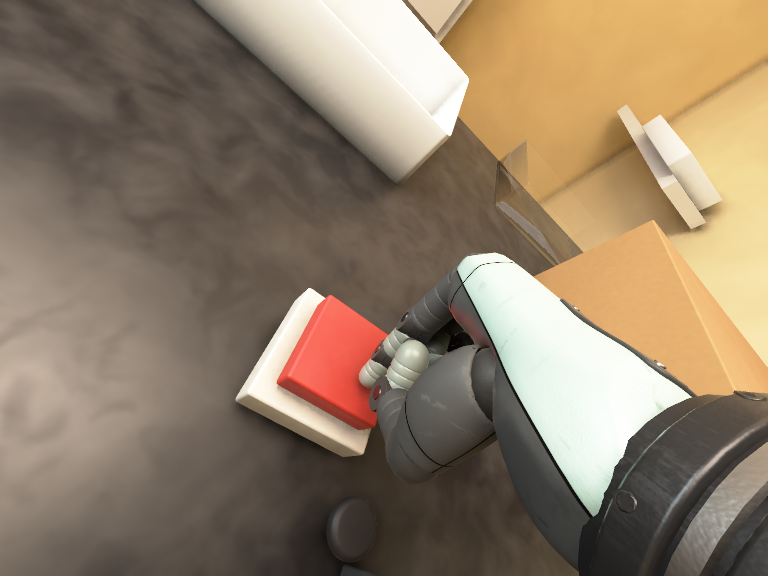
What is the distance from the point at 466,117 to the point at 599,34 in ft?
1.99

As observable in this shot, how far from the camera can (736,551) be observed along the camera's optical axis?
0.139 feet

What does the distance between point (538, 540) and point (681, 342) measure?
225 millimetres

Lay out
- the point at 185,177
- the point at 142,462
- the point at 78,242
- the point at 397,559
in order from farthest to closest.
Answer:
1. the point at 185,177
2. the point at 397,559
3. the point at 78,242
4. the point at 142,462

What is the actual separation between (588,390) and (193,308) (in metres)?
0.22

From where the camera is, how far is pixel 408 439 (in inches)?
4.27

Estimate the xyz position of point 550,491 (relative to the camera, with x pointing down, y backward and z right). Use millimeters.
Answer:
(41, -66, 34)

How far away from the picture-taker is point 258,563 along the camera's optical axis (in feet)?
0.57

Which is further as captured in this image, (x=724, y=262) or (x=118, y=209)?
(x=724, y=262)

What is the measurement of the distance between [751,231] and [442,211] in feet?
3.67

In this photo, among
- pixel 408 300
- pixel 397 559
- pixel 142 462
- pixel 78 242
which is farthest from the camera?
pixel 408 300

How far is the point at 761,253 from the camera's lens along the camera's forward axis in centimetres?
90.4

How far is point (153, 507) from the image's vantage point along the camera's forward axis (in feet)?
0.52

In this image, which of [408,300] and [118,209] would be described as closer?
[118,209]

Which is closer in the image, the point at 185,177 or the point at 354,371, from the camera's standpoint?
the point at 354,371

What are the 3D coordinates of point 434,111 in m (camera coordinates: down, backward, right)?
(-0.292, -0.537, 0.084)

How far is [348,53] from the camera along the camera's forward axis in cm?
32.0

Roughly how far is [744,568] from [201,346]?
0.739 feet

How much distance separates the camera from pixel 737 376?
0.28m

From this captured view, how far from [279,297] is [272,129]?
180mm

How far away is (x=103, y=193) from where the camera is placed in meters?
0.20

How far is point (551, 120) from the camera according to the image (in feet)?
5.31

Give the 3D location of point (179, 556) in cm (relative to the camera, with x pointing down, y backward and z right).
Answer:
(13.0, -15.7, -9.9)
